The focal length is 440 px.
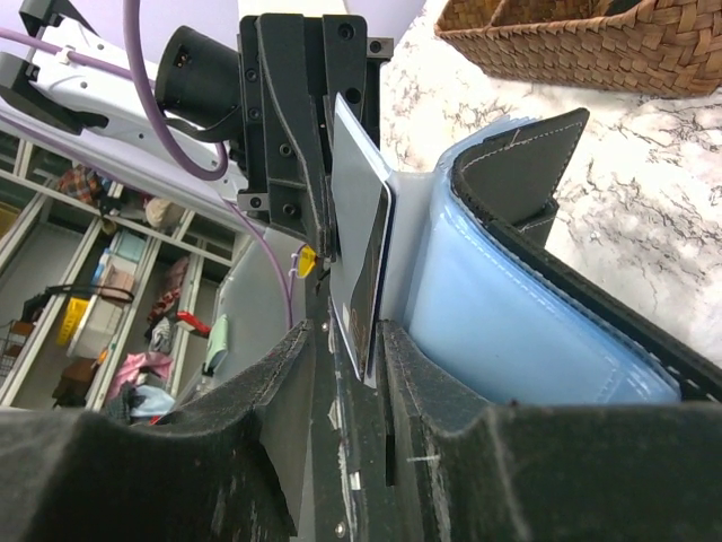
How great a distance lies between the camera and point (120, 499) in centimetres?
3.8

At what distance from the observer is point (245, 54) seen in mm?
212

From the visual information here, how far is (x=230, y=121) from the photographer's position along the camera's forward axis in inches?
11.32

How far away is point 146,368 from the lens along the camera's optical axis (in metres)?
2.136

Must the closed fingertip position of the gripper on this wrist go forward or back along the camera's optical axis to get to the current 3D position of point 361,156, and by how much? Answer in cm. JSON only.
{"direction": "back", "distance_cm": 2.0}

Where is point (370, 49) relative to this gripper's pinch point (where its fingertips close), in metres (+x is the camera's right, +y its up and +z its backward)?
(0.009, 0.135, -0.077)

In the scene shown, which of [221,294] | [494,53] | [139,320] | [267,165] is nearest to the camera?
[267,165]

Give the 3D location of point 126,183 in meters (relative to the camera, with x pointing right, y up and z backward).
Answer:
(-0.459, 0.175, -0.846)

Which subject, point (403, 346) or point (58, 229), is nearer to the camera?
point (403, 346)

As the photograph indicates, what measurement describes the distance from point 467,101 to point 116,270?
243.6 cm

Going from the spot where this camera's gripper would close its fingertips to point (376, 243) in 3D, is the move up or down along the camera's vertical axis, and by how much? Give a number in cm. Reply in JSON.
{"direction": "up", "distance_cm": 2.8}

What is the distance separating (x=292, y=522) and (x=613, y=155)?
311 millimetres

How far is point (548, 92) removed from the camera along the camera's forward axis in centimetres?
38.2

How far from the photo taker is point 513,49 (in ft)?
1.137

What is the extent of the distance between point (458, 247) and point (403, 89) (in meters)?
0.604

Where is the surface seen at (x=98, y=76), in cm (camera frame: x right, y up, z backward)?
(-21.5, 16.0, -35.3)

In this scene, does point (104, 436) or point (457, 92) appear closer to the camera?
point (104, 436)

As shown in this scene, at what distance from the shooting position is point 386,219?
0.381ft

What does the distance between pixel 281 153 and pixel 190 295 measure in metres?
2.704

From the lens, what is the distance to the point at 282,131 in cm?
22.0

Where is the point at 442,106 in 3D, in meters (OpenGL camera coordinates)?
(0.094, 0.201, -0.530)

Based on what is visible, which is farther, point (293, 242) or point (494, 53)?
point (293, 242)

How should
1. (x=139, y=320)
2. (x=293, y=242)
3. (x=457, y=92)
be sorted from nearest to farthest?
1. (x=457, y=92)
2. (x=293, y=242)
3. (x=139, y=320)

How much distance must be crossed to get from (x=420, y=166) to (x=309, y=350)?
43.3 cm

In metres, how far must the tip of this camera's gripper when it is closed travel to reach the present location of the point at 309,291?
0.516

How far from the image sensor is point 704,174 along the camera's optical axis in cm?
24.8
